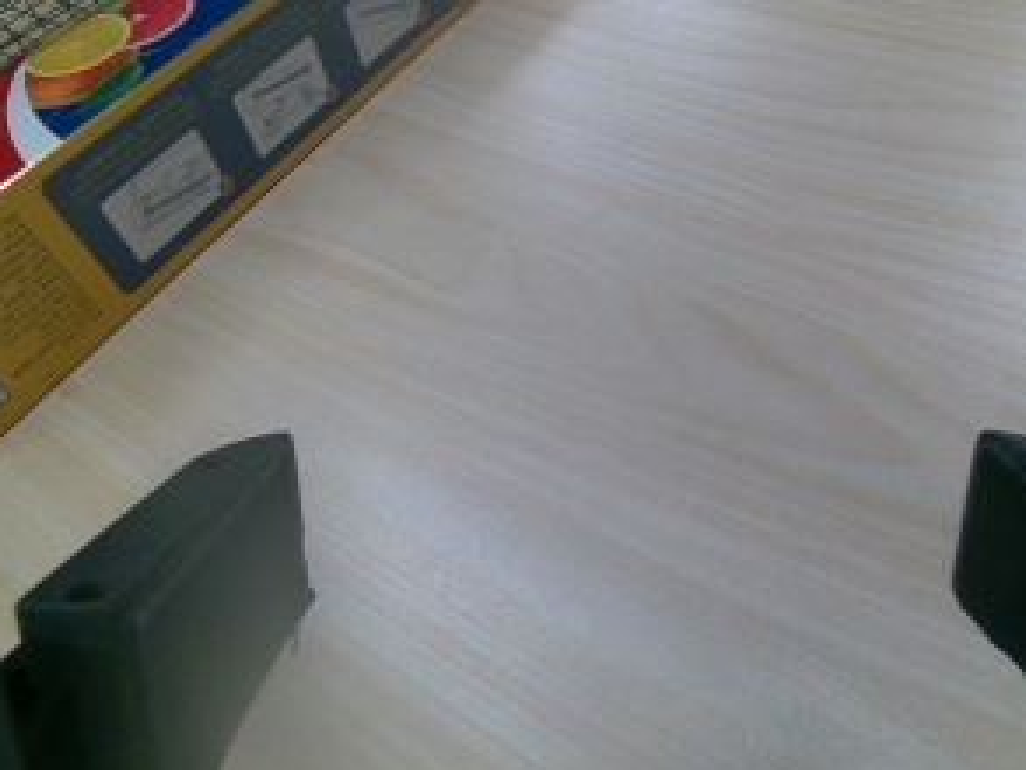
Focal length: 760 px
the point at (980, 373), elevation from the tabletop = 0 mm
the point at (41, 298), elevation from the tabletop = 23 mm
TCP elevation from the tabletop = 58 mm
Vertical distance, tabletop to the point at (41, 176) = 47 mm
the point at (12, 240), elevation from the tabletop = 39 mm
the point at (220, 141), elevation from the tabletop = 24 mm
